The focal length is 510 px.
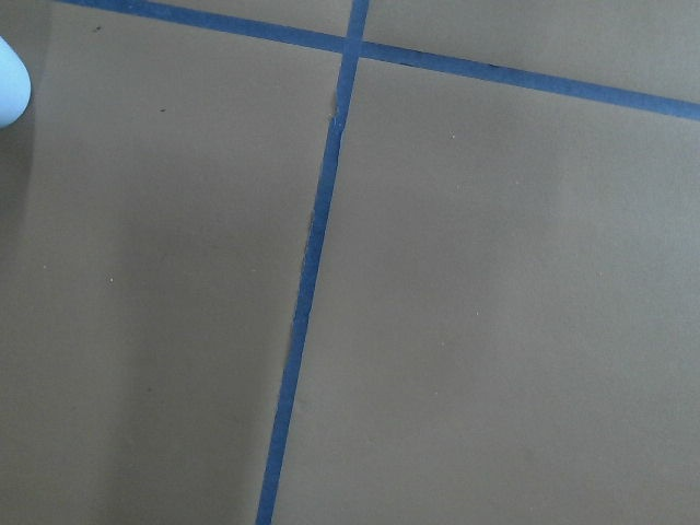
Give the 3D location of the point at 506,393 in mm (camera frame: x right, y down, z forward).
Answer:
(100, 85, 324)

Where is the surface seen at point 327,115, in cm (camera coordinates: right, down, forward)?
(-1.5, -9.1, 31.8)

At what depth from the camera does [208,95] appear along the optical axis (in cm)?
31.8

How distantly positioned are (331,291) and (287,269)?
0.104 feet

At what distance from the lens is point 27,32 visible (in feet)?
1.041

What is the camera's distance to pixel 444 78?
0.317m

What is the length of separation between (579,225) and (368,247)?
0.134 m

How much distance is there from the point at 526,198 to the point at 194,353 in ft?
0.766

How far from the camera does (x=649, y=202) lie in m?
0.319

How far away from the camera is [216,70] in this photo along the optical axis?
0.317 meters

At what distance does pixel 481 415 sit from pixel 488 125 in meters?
0.184

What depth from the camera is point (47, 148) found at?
319mm

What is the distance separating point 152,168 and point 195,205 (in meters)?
0.035

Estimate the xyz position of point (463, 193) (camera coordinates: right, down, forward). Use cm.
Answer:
(7.1, -4.3, 31.9)

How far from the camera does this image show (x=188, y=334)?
324 mm

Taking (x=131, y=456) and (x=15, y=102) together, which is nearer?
(x=15, y=102)

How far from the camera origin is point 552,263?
32.1 centimetres

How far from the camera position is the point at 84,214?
321 mm

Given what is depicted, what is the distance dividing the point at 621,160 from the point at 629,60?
6.2 centimetres

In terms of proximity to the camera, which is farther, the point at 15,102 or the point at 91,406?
the point at 91,406
